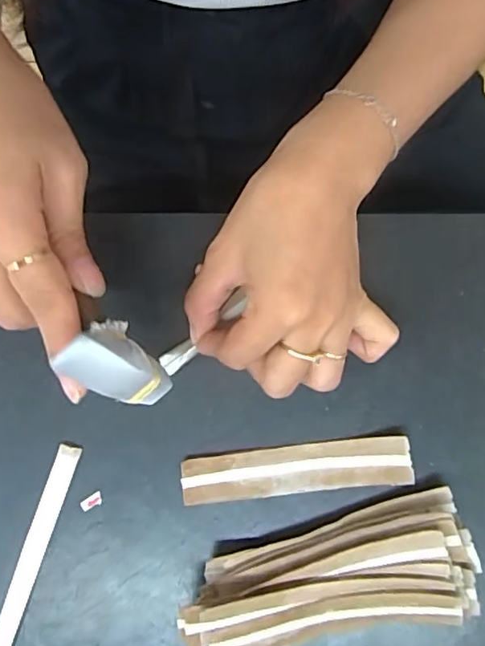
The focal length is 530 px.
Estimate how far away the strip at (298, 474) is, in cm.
28.4
